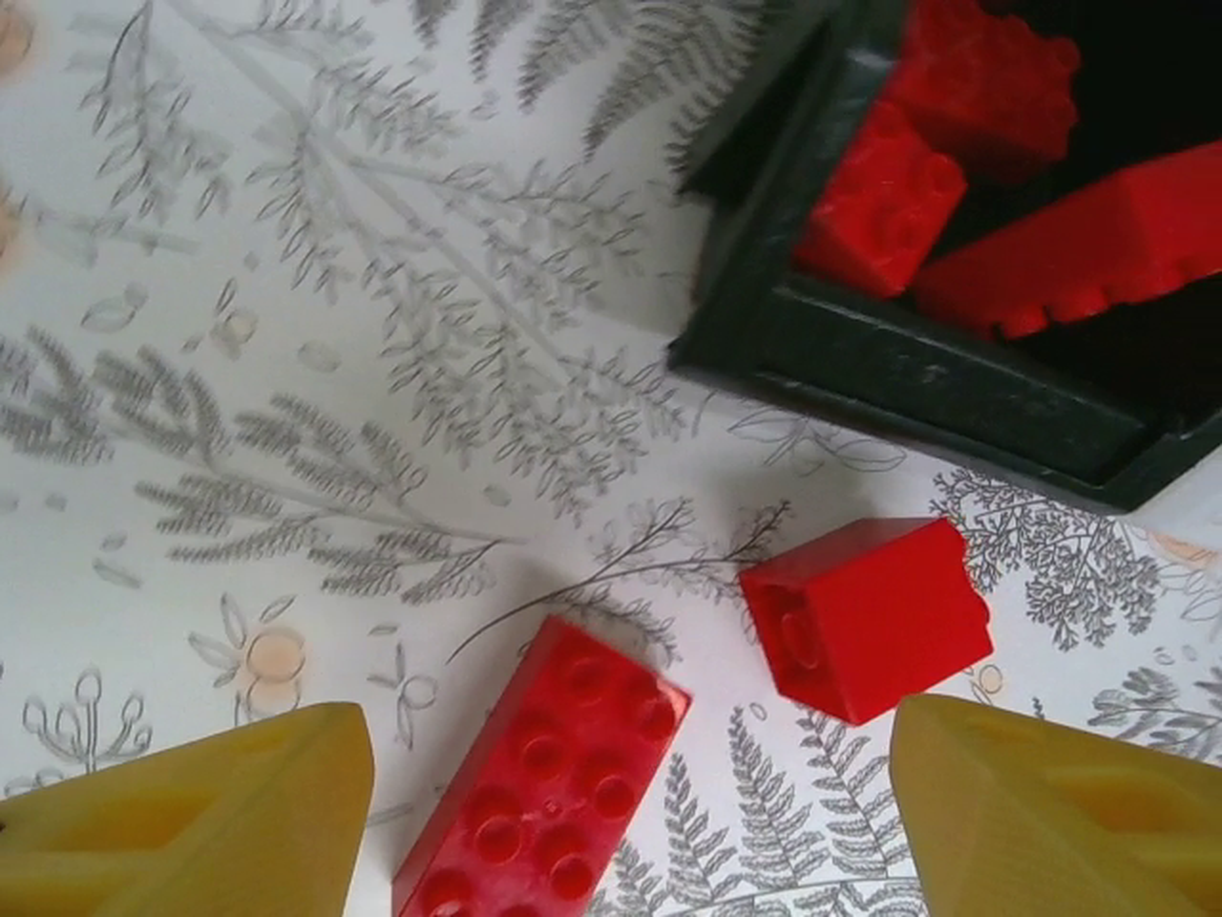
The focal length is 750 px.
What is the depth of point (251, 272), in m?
0.15
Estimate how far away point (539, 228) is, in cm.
17.3
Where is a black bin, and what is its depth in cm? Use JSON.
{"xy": [898, 373], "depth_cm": 15.0}
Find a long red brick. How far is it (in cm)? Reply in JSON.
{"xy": [543, 784], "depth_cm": 14.2}
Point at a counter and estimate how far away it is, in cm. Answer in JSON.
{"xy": [285, 287], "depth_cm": 15.6}
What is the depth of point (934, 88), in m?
0.18
